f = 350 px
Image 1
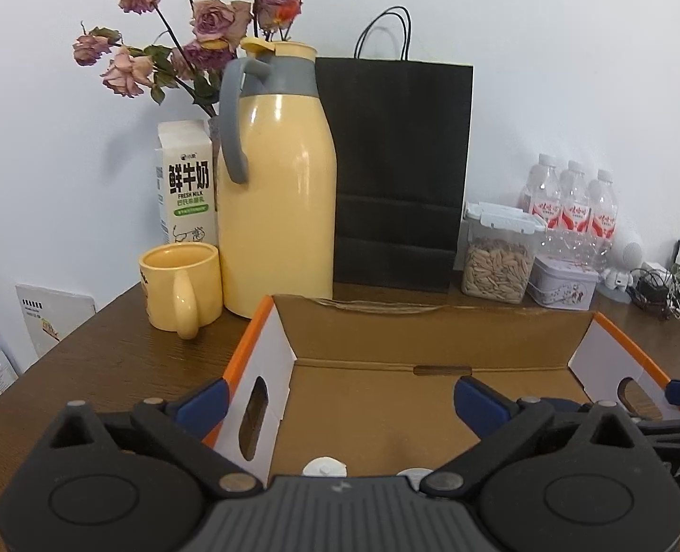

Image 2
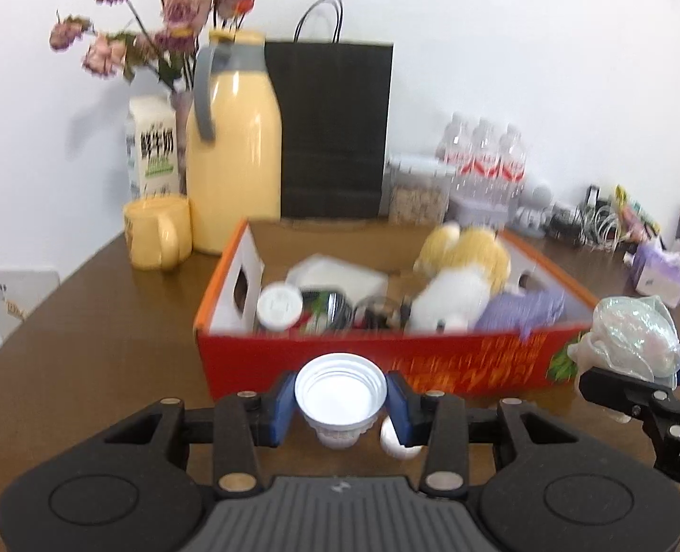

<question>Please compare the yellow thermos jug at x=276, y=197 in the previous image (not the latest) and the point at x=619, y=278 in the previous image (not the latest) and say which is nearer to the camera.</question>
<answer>Closer: the yellow thermos jug at x=276, y=197 in the previous image (not the latest)</answer>
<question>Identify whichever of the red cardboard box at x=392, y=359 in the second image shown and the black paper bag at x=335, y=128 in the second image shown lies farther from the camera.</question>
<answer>My answer is the black paper bag.</answer>
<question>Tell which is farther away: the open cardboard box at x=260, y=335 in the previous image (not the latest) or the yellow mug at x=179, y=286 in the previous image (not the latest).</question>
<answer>It's the yellow mug.</answer>
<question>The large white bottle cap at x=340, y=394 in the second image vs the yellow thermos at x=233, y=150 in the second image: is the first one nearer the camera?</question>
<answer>Yes.</answer>
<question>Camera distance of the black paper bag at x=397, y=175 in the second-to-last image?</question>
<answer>It's roughly 46.5 centimeters from the lens.</answer>
